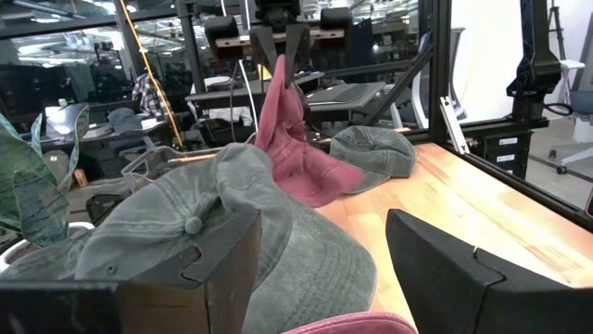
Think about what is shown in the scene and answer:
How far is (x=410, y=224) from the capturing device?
8.8 cm

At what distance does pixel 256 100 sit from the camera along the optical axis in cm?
128.1

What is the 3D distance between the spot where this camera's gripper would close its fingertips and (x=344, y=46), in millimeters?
367

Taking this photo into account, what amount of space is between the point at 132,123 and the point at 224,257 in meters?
2.63

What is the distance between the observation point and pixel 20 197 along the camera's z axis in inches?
11.92

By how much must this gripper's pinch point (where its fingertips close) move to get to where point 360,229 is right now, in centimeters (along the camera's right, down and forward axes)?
(8.2, 7.0, 33.9)

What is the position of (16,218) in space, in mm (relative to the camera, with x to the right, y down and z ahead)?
(-308, 53, 323)

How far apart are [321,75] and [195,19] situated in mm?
725

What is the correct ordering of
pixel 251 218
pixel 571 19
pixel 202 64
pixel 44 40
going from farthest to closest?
pixel 44 40 > pixel 571 19 > pixel 202 64 > pixel 251 218

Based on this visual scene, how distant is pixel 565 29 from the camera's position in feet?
7.56

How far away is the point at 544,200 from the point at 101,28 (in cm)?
431.2

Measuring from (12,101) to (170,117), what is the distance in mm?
2474

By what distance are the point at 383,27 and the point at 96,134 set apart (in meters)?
3.09

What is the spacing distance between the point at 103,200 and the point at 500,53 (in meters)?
3.20

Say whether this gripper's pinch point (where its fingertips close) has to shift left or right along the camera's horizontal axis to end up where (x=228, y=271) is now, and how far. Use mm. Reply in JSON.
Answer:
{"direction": "left", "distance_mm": 26}

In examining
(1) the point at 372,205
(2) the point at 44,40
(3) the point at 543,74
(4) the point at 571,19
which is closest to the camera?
(1) the point at 372,205

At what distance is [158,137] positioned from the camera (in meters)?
2.53

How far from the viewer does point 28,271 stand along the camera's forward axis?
30.7 cm

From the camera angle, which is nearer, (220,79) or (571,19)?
(220,79)

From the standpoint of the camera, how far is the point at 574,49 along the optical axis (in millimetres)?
2278

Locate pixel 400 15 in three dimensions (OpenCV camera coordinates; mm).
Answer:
(1159, -1769, 3402)

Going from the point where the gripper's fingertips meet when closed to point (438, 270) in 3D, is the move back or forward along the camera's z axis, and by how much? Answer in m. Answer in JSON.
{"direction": "back", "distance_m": 0.036}

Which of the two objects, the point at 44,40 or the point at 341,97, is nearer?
the point at 341,97

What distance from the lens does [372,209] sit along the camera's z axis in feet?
1.65

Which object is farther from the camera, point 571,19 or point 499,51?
point 499,51

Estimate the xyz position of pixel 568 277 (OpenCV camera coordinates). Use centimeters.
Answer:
(28.3, 11.3, 31.2)

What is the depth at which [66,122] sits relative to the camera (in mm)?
2570
